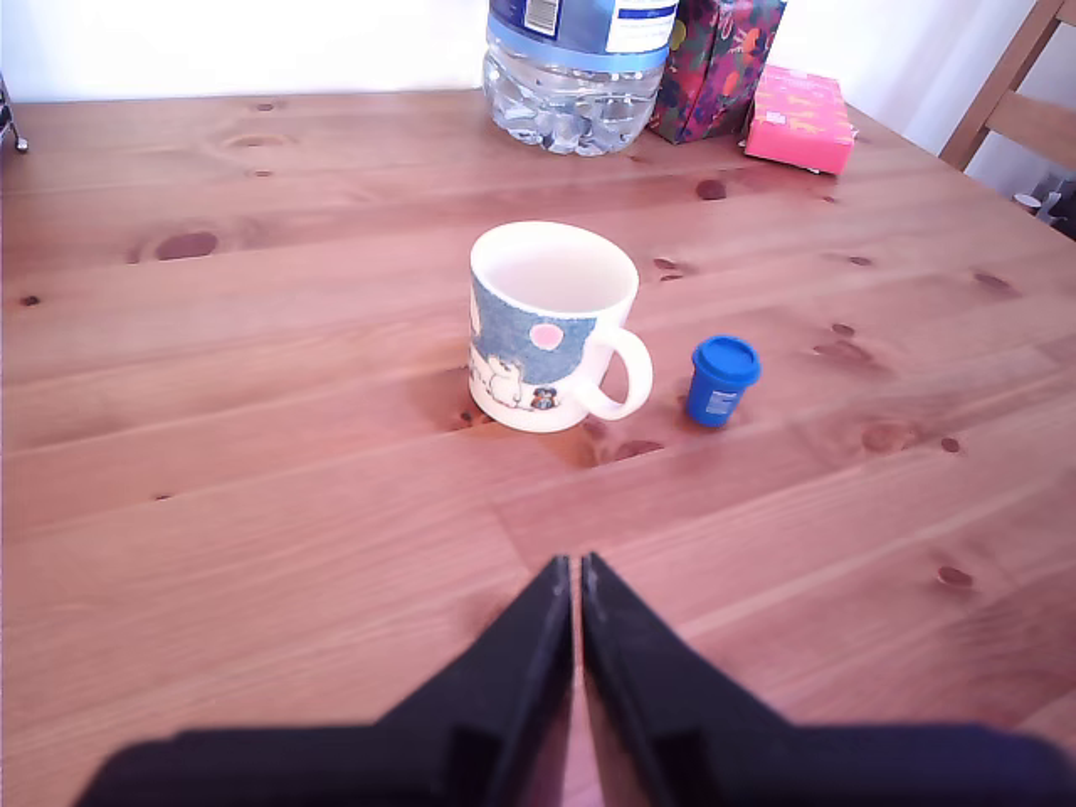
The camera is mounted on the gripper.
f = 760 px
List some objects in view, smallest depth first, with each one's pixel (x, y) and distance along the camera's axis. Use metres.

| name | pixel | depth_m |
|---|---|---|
| small blue container | [725, 365] | 0.399 |
| white mug | [550, 301] | 0.420 |
| clear plastic water bottle | [584, 78] | 0.598 |
| colorful patterned box | [720, 49] | 0.650 |
| pink box | [799, 118] | 0.697 |
| wooden chair | [1046, 128] | 0.919 |

